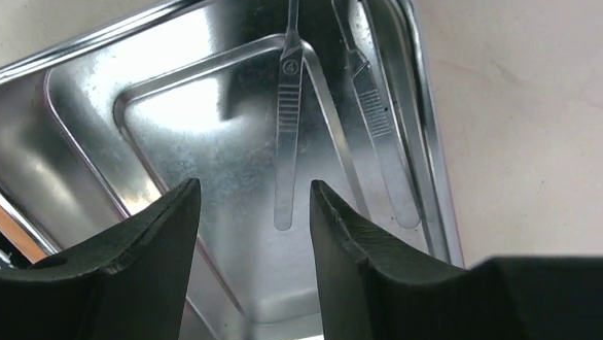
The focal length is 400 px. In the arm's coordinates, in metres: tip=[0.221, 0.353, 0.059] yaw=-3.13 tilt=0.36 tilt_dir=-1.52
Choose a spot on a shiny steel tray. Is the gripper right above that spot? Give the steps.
Shiny steel tray: at (275, 78)
Where the gripper would land: (257, 140)
Error right in the picture ≈ 0.008 m
Error up in the picture ≈ 0.029 m
Picture right, in the arm's axes = (cos(yaw), sin(yaw)) = (cos(-3.13), sin(-3.13)) = (-1.000, -0.012)
Picture up, in the arm's axes = (-sin(yaw), cos(yaw)) = (0.012, -1.000)
Move = error right · picture right + error up · picture up = 0.008 · (-1.000, -0.012) + 0.029 · (0.012, -1.000) = (-0.008, -0.029) m
Goal = tip + move = (0.221, 0.353) + (-0.008, -0.029) = (0.213, 0.324) m
Distance to move = √((-0.008)² + (-0.029)²) = 0.030 m
Lined up (within 0.02 m)? 0.030 ≥ 0.02, so no
